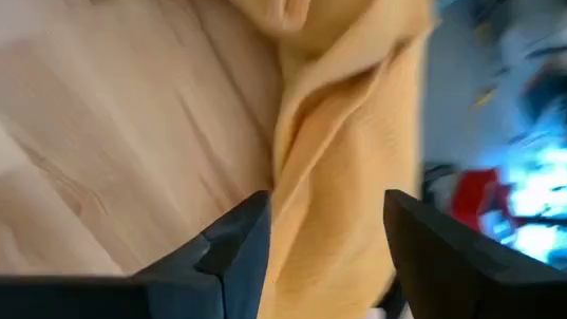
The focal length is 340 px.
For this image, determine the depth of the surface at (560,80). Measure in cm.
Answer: 324.1
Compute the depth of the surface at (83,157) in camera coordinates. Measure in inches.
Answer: 7.5
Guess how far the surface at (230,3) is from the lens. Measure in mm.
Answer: 251
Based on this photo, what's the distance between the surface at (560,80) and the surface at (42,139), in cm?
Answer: 427.2
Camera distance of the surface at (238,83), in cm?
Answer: 25.3
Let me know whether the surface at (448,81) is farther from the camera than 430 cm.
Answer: No
